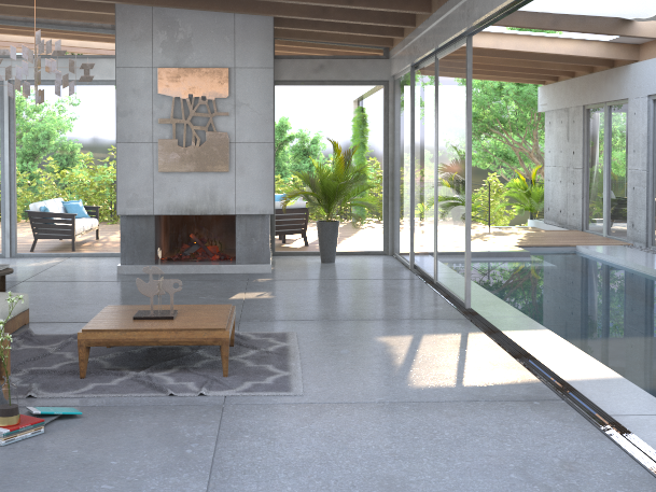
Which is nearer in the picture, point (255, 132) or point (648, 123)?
point (255, 132)

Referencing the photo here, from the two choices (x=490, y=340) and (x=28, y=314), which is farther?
(x=28, y=314)

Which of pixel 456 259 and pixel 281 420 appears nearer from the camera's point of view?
pixel 281 420

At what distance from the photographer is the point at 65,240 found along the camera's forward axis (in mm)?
14481

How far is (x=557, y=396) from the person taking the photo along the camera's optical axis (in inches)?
245

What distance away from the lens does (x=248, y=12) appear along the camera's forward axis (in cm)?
1161

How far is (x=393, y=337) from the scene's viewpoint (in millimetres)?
8195

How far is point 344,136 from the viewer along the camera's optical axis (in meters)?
14.6

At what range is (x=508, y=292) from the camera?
11.3 meters

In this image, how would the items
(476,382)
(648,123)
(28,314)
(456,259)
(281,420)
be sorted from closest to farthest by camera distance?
1. (281,420)
2. (476,382)
3. (28,314)
4. (456,259)
5. (648,123)

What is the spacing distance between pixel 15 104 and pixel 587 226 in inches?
429

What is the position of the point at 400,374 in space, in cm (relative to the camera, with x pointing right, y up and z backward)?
(51, -91, -686)

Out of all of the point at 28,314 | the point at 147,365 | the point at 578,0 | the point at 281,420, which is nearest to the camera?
the point at 281,420

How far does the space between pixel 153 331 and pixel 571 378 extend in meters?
2.93

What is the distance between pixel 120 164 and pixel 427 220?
402cm

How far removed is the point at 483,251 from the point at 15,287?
7.25m

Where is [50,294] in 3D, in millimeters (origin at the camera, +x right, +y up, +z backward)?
(-3101, -539, -10654)

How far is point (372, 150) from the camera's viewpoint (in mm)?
14621

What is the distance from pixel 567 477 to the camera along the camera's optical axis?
4711mm

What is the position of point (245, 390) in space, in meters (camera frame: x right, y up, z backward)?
(-0.55, -0.95, -6.35)

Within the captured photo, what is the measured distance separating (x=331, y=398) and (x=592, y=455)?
5.79 feet

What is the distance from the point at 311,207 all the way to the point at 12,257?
4.70 m

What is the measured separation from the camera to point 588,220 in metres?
18.7
